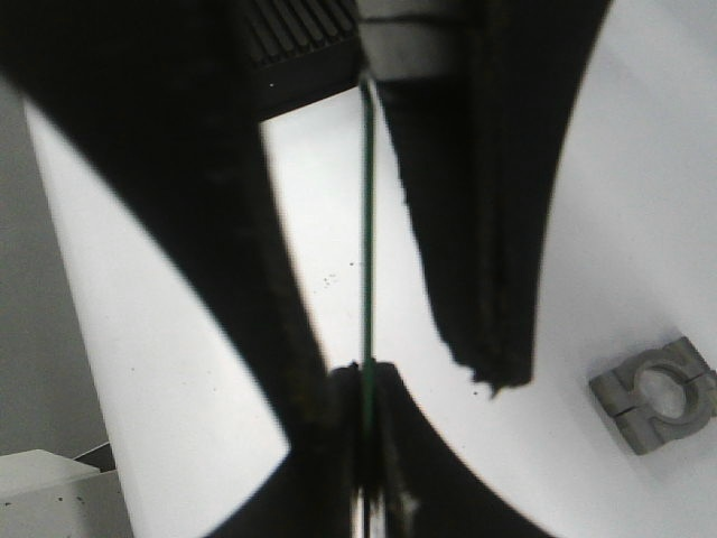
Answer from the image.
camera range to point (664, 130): 33 centimeters
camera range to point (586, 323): 28 centimeters
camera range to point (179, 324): 29 centimeters
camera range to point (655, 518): 24 centimeters
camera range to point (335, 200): 32 centimeters
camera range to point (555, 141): 7 centimeters
